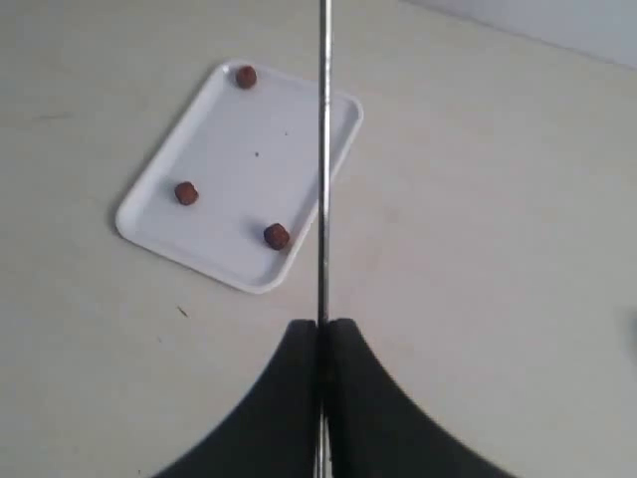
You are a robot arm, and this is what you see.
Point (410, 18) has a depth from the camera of 651 mm.
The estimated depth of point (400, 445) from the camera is 68 mm.
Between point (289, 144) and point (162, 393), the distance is 291 mm.
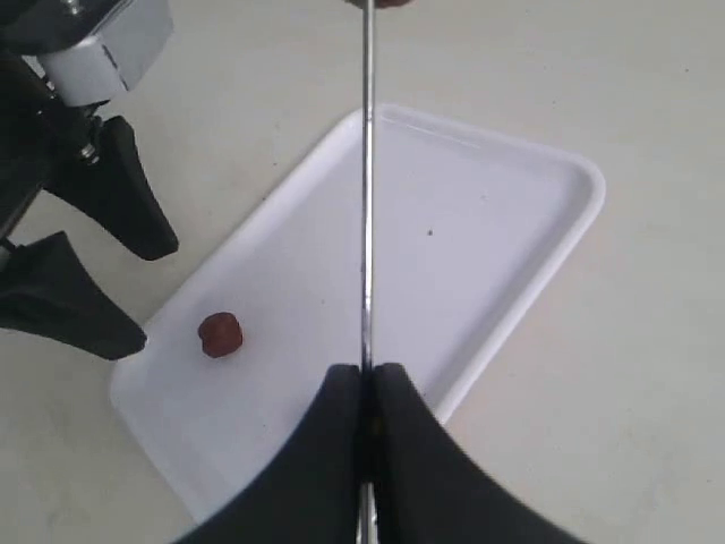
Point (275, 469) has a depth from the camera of 78 mm.
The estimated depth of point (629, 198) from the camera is 285 mm.
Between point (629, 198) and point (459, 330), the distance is 110 mm.
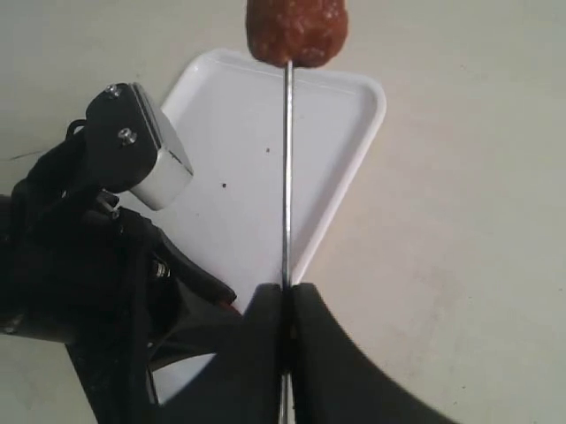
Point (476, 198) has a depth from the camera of 259 mm.
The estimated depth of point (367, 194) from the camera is 287 mm.
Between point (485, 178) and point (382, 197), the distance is 61 mm.
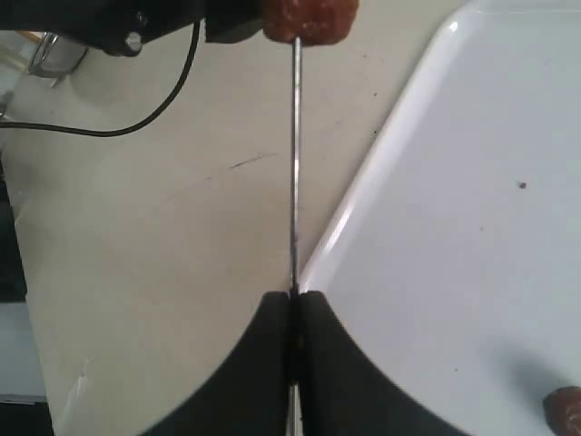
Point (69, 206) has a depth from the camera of 716 mm.
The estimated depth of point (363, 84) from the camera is 352 mm.
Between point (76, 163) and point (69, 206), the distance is 98 mm.
